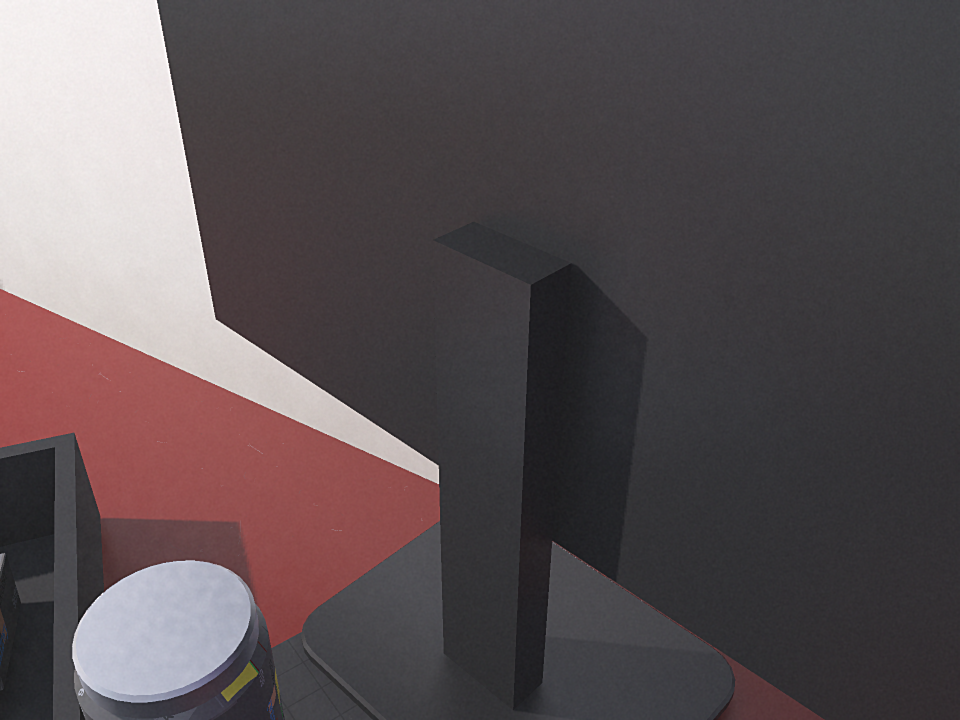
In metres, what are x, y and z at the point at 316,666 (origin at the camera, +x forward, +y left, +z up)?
(0.539, 0.096, -0.181)

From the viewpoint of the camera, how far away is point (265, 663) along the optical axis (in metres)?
0.42

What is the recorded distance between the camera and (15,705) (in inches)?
20.30

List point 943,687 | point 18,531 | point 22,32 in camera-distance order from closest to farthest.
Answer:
point 943,687 → point 18,531 → point 22,32

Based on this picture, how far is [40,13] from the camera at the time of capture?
3.150 ft

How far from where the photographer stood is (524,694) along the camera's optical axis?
509 mm

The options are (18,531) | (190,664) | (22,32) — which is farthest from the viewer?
(22,32)

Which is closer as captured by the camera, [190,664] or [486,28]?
[486,28]

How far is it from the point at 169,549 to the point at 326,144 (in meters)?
0.32

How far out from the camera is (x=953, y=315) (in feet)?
0.89

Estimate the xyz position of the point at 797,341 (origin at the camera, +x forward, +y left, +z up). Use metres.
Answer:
(0.312, -0.108, 0.006)

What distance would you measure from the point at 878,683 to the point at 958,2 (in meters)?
0.24

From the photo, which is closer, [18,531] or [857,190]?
[857,190]

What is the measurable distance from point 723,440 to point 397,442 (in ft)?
2.14

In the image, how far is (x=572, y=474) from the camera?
0.43 metres

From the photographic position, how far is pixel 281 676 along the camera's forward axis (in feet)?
1.76

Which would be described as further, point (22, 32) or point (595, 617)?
point (22, 32)

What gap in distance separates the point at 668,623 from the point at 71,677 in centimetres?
33.3

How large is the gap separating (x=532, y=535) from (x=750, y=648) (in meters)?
0.11

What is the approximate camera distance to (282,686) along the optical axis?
1.740 ft

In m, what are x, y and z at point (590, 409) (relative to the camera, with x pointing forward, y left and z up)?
(0.400, -0.048, -0.022)

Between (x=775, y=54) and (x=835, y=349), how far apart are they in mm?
97

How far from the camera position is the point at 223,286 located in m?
0.60
